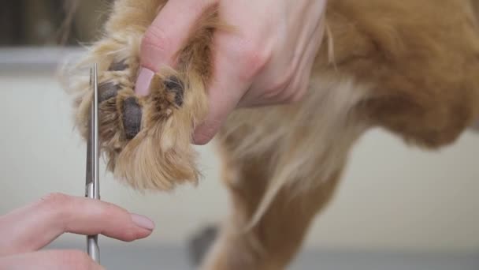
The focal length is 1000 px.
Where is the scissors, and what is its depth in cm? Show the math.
Pixel: (93, 160)
Endpoints: (93, 260), (94, 64)
Span in the image = √((94 - 93)² + (260 - 64)²) = 196 px
True span ≈ 11.5 cm
Depth = focal length × true span / span in the image = 1000 × 11.5 / 196 = 58.7 cm
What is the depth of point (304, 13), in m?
0.675
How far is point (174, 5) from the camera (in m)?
0.616
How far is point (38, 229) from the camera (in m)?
0.522
